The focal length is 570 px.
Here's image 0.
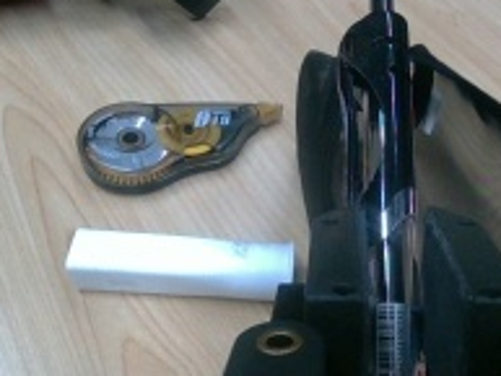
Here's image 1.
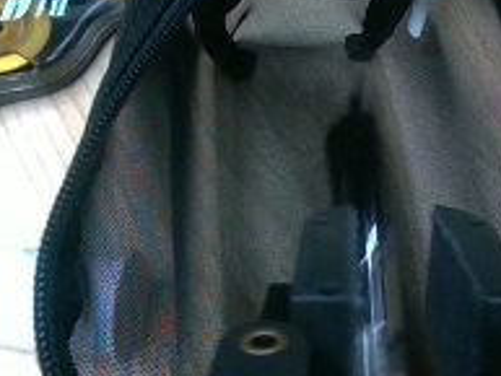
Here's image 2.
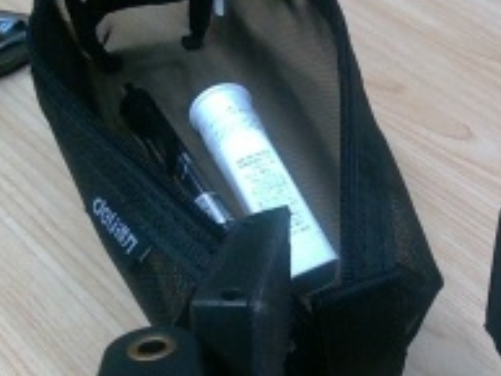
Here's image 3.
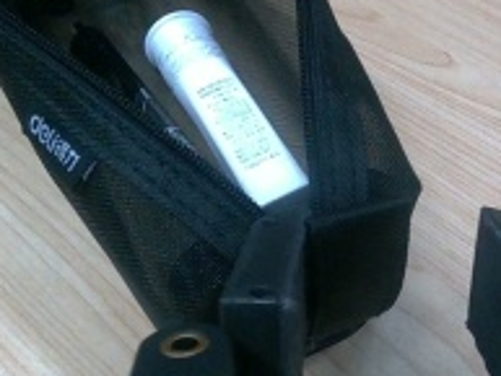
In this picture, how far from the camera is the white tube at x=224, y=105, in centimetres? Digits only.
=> 19.6
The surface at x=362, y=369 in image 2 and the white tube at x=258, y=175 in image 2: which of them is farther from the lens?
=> white tube at x=258, y=175 in image 2
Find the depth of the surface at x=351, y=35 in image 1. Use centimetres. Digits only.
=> 18.0
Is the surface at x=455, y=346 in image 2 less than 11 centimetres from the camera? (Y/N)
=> N
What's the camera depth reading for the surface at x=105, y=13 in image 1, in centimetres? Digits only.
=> 18.2
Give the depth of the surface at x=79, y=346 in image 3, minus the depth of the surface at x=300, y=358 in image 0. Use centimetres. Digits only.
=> 10.1
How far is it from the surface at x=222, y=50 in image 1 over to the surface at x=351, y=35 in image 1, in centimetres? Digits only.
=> 4.2
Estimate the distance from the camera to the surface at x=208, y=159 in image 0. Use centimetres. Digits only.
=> 28.2
